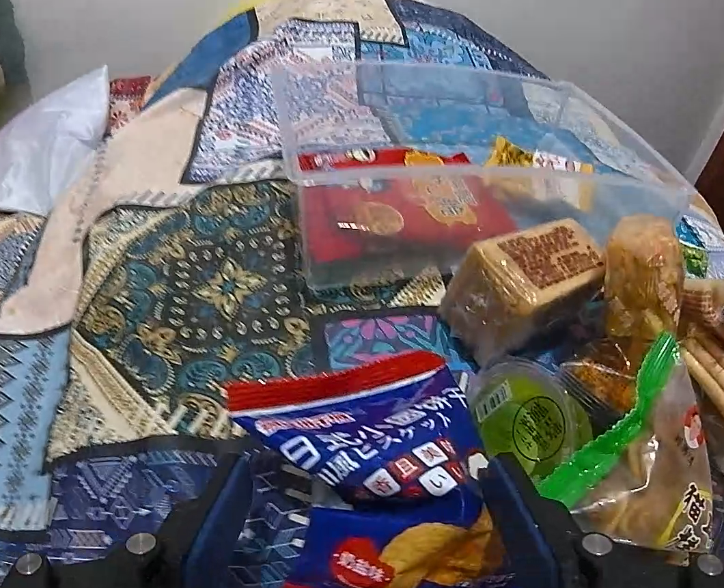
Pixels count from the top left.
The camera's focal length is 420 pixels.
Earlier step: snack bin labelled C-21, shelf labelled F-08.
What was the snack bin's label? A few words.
C-21

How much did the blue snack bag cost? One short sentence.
I can't tell its price from the photo.

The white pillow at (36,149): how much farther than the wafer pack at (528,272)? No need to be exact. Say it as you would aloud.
four hundred nineteen millimetres

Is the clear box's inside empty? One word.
No

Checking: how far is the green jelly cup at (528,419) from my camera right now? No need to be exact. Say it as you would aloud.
one hundred thirty-five millimetres

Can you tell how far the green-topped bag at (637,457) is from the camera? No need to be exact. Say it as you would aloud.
one hundred five millimetres

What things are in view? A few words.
Snack packets, clear plastic box, green-filled cup, patchwork cloth, gripper

